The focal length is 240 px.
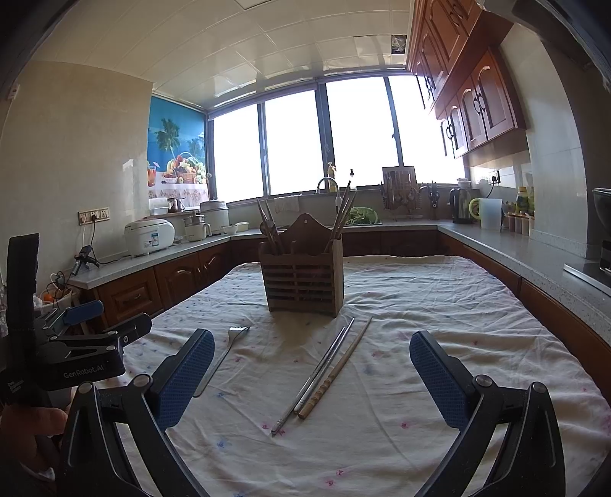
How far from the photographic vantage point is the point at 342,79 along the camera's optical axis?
176.6 cm

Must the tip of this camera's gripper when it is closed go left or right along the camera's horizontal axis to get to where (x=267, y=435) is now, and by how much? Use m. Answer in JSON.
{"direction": "left", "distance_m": 0.042}

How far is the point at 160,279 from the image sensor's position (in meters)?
1.05

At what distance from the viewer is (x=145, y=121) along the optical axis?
1.28 meters

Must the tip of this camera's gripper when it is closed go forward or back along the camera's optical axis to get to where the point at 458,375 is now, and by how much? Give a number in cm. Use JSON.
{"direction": "back", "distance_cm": 6.2}

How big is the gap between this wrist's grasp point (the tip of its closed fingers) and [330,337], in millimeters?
230

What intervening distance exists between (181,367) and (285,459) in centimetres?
14.6

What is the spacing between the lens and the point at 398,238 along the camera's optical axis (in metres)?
1.34

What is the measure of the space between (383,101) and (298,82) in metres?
0.87

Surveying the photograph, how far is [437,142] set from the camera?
66.22 inches

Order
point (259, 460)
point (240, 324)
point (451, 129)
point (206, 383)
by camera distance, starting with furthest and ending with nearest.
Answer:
point (451, 129)
point (240, 324)
point (206, 383)
point (259, 460)

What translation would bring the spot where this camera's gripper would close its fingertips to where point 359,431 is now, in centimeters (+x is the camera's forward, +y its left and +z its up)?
(4.2, -4.4, -11.8)

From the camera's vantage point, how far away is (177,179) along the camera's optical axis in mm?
1877

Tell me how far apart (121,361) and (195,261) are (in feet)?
4.39

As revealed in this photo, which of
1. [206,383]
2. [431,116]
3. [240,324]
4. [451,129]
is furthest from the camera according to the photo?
[431,116]

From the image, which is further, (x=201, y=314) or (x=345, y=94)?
(x=345, y=94)

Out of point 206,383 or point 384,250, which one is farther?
point 384,250

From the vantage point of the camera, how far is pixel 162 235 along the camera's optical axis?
127.2cm

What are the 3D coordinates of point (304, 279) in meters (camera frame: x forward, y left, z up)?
(0.419, 0.011, -0.031)

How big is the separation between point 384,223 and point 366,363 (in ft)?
4.33

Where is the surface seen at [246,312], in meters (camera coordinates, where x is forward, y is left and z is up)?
(0.456, 0.130, -0.101)

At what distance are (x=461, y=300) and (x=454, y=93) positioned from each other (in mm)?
1454

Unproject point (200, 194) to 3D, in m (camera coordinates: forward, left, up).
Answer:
(2.216, 1.163, 0.719)

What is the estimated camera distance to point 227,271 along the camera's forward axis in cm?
162.2

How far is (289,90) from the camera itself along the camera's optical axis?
1.92 metres

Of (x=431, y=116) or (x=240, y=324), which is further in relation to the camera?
(x=431, y=116)

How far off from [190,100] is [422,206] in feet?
8.28
